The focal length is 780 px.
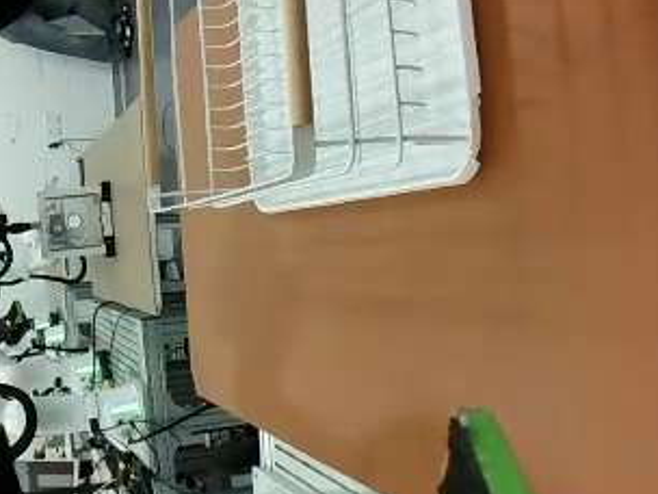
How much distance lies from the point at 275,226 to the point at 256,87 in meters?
0.17

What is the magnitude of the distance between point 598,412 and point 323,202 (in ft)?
1.23

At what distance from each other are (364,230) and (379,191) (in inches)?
3.48

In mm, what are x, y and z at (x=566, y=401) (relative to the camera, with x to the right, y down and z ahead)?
(156, 100, 494)

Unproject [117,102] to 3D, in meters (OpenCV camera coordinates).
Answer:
(-1.566, -1.083, 5.677)

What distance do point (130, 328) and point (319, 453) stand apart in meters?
1.54

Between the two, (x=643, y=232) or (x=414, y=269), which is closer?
(x=643, y=232)

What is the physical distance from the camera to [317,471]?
1027 mm

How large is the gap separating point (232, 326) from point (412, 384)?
0.47m

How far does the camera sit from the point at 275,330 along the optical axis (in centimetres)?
94.0

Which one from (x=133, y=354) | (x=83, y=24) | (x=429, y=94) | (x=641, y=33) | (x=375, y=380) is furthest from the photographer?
(x=83, y=24)

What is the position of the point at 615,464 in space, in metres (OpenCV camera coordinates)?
(0.178, 0.132, 0.450)

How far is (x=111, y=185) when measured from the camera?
2526 mm

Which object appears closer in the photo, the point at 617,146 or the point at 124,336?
the point at 617,146

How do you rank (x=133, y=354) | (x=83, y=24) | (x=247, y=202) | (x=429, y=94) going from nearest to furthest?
1. (x=429, y=94)
2. (x=247, y=202)
3. (x=133, y=354)
4. (x=83, y=24)

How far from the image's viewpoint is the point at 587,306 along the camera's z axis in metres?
0.47

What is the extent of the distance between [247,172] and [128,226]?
1.44 meters

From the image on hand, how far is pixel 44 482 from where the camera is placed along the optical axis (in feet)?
8.19

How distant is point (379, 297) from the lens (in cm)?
71.3

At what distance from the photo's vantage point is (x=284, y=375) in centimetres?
92.6

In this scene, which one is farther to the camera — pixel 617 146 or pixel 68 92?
pixel 68 92

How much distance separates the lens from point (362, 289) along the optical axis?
0.74 meters

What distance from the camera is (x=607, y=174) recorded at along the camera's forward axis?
17.87 inches
